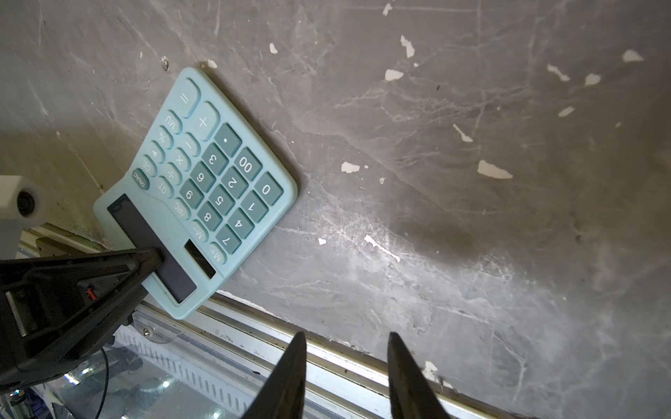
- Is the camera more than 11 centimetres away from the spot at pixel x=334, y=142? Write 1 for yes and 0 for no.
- 1
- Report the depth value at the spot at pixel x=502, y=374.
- 14.8 centimetres.
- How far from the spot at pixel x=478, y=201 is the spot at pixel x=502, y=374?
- 10.5 centimetres.
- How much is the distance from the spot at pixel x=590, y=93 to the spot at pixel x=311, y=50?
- 14.4 centimetres.
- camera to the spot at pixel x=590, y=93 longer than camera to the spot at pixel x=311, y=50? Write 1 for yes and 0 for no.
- 0
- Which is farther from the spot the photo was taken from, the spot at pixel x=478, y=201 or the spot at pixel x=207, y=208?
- The spot at pixel x=207, y=208.
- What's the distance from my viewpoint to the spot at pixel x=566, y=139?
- 11.2 centimetres.
